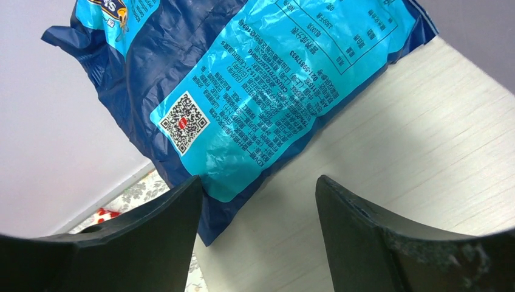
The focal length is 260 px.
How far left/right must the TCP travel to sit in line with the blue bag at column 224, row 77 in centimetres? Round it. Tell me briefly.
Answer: That's 2 cm left.
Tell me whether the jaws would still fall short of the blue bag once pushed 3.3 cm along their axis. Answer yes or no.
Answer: yes
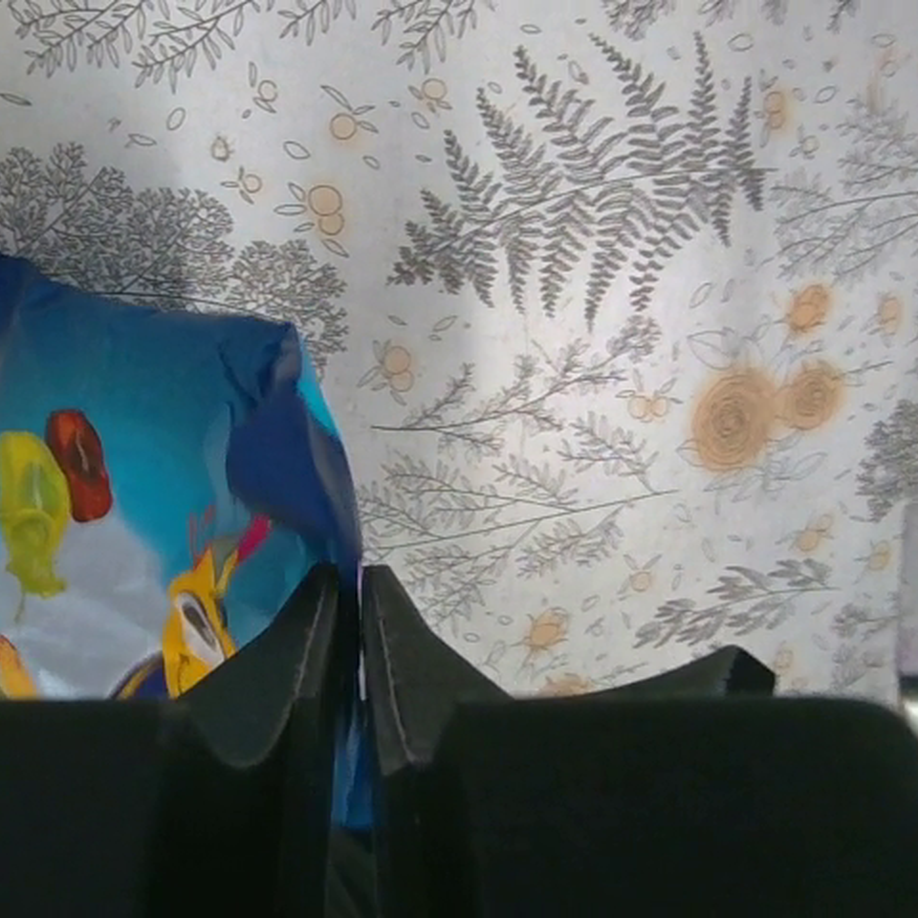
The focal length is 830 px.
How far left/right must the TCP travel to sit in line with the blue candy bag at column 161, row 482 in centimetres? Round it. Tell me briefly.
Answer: That's 4 cm left.
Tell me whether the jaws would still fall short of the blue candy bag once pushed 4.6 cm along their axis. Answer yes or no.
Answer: no
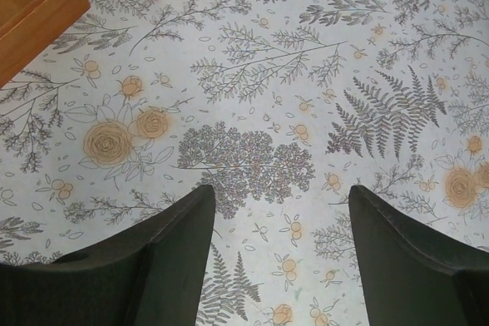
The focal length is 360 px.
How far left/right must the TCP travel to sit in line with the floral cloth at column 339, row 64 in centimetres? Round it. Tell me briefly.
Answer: That's 6 cm right.
